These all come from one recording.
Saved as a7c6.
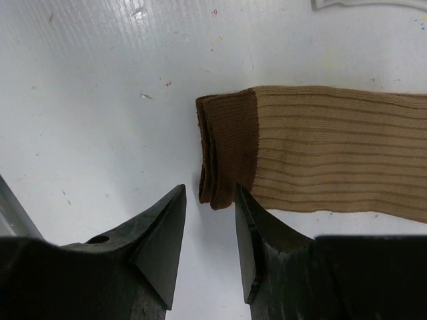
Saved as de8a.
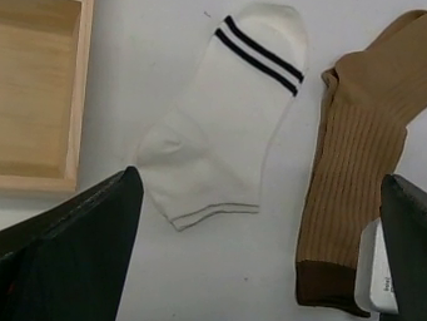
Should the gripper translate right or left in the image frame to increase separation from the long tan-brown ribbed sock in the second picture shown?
left
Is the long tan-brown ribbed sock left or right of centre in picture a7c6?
right
